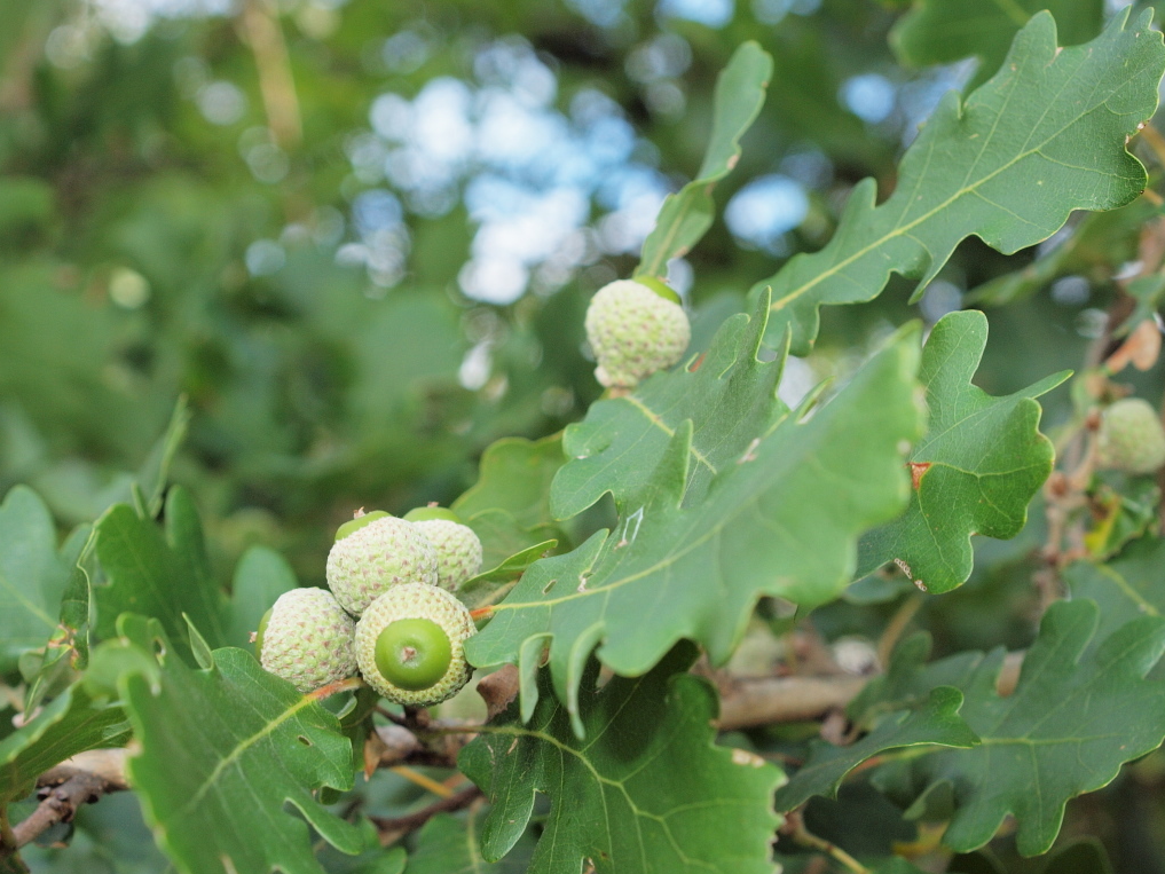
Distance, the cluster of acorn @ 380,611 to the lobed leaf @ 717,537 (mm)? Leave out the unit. 49
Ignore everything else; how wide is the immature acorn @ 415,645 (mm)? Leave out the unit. 15
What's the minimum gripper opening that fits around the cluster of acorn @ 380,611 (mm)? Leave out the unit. 25
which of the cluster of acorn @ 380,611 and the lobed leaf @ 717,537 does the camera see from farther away cluster of acorn
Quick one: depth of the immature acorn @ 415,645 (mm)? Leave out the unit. 168
